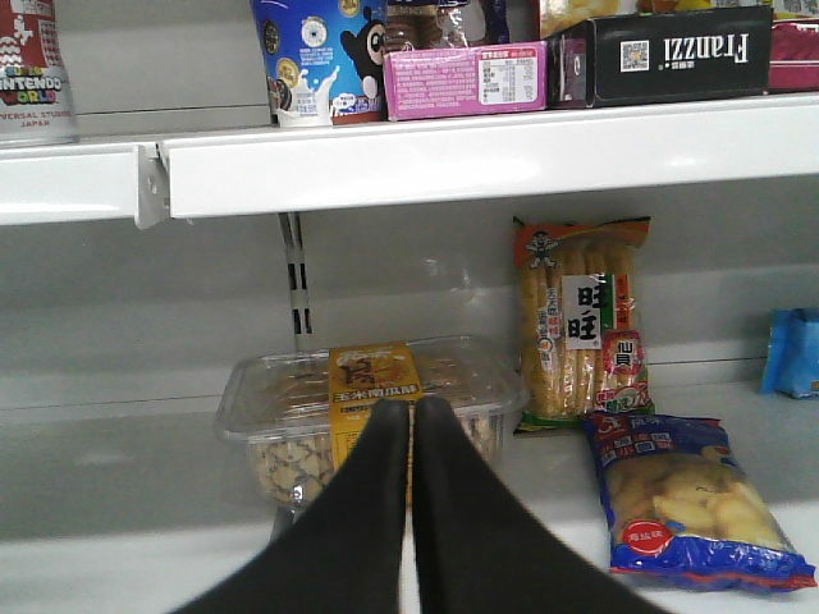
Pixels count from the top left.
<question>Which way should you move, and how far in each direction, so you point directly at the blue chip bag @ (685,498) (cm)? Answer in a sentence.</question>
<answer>Before approaching the blue chip bag @ (685,498), the arm must first move 19.1 centimeters right and 21.9 centimeters down.</answer>
